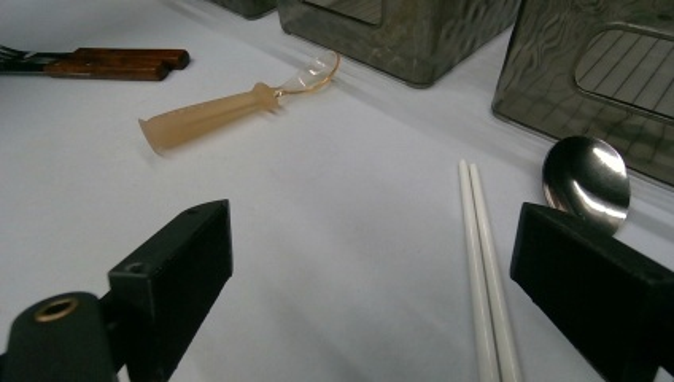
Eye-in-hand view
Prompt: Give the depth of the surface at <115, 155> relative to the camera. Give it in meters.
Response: Close to 0.205 m.

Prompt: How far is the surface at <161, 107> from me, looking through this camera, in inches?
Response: 9.2 in or so.

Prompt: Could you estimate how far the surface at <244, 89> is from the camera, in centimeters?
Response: The surface at <244, 89> sits about 24.0 cm away.

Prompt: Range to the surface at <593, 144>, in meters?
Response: It's 0.154 m away.

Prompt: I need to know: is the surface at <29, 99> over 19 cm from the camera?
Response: Yes.

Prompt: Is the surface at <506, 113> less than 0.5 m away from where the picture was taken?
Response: Yes.

